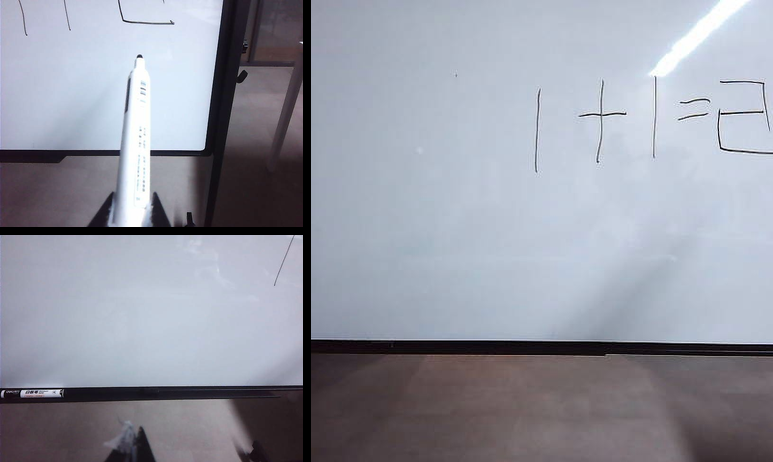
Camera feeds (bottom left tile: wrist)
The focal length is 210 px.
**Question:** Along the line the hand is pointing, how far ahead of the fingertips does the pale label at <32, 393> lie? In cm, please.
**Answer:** That'd be 24.6 cm.

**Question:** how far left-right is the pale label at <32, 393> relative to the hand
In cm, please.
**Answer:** 22.2 cm to the left to line up with the pale label at <32, 393>.

